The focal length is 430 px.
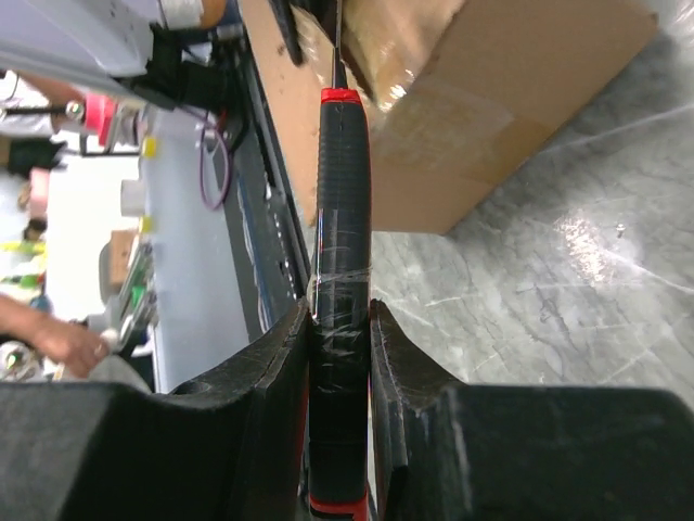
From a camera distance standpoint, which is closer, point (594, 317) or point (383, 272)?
point (594, 317)

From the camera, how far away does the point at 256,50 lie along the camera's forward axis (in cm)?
29.7

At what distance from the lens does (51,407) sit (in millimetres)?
35

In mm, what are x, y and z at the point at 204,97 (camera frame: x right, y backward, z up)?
(-208, -582, 221)

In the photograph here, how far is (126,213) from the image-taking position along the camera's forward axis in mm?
1036

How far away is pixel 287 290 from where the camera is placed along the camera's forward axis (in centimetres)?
45.2

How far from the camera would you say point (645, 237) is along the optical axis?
0.197 meters

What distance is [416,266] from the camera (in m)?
0.310

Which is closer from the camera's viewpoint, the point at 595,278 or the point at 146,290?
the point at 595,278

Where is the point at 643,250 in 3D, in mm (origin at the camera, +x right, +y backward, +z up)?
(135, -197, 4)

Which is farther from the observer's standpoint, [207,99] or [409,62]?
[207,99]

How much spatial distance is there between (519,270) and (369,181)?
15.2 centimetres

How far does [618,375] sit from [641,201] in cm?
8.3

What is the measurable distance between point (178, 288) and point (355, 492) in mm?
717

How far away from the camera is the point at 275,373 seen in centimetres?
8.3

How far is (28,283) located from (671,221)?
2.817 m

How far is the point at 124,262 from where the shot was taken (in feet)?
5.083

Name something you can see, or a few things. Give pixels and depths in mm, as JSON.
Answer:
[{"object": "utility knife", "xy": [342, 207], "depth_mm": 124}]
